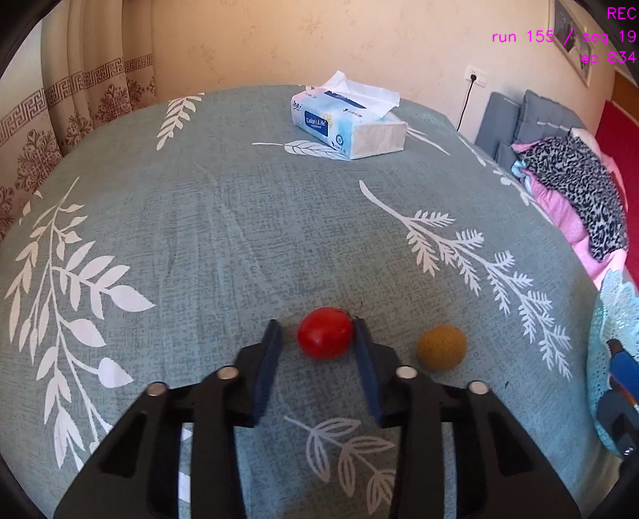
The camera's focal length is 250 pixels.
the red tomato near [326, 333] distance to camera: 111 mm.
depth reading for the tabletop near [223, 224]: 172 mm.
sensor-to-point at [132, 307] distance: 122 mm.
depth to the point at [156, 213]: 173 mm.
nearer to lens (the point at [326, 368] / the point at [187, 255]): The point at [326, 368].
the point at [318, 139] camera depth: 269 mm.
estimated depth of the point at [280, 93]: 336 mm.
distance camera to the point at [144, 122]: 276 mm.
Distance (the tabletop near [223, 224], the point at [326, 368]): 123 mm.
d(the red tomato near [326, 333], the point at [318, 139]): 240 mm.
